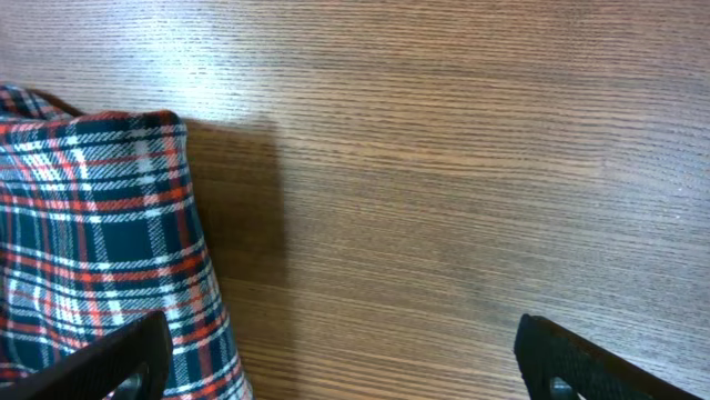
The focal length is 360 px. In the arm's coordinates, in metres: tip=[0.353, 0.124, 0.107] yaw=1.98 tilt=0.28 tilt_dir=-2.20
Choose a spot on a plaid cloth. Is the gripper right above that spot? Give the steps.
Plaid cloth: pixel (104, 259)
Spot straight below the gripper: (382, 221)
Error right in the picture ≈ -0.125 m
Error up in the picture ≈ -0.008 m
Picture right, in the arm's axes = (cos(yaw), sin(yaw)) = (cos(1.98), sin(1.98)) = (-0.398, 0.917)
Picture up, in the arm's axes = (-sin(yaw), cos(yaw)) = (-0.917, -0.398)
Move = error right × picture right + error up × picture up = -0.125 × (-0.398, 0.917) + (-0.008) × (-0.917, -0.398) = (0.057, -0.111) m
New position = tip + move = (0.353, 0.124) + (0.057, -0.111) = (0.410, 0.013) m
Distance to move = √(0.057² + (-0.111)²) = 0.125 m
Lined up (within 0.02 m)? 0.125 ≥ 0.02, so no
